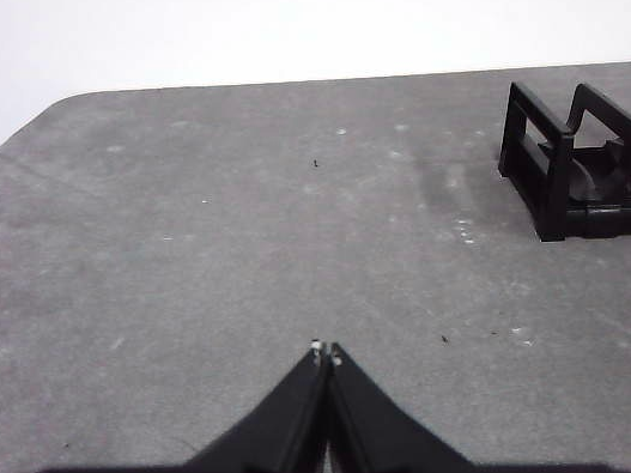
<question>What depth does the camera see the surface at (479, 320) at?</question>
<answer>31.6 cm</answer>
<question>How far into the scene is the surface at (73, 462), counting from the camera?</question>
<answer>25.2 cm</answer>
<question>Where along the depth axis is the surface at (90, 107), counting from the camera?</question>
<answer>70.9 cm</answer>
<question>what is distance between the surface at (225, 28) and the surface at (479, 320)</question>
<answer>55.9 cm</answer>
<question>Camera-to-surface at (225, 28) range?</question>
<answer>72.2 cm</answer>
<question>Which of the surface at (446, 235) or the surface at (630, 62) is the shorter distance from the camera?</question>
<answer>the surface at (446, 235)</answer>
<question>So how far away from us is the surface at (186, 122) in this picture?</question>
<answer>64.0 cm</answer>
